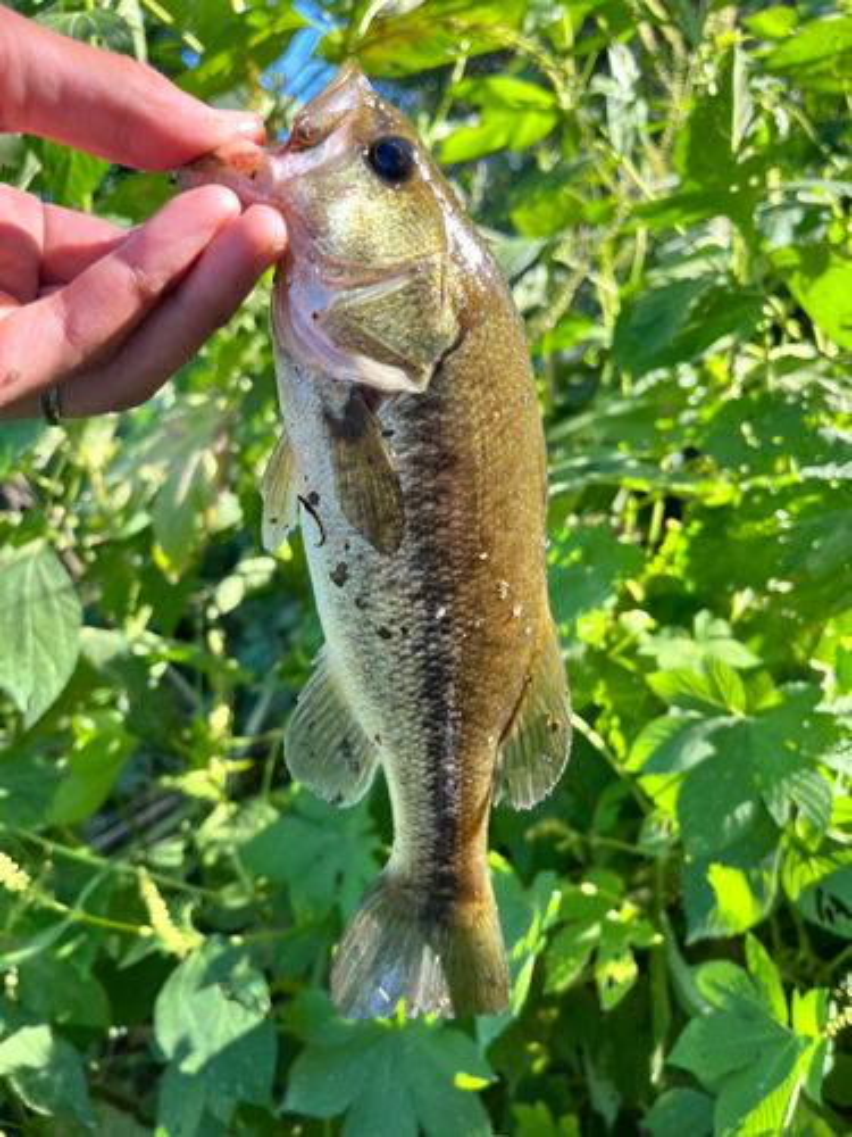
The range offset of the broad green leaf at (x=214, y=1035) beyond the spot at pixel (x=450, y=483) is 122 mm.
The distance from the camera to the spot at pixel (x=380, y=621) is 346 mm.
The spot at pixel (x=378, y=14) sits 435 mm from the camera.
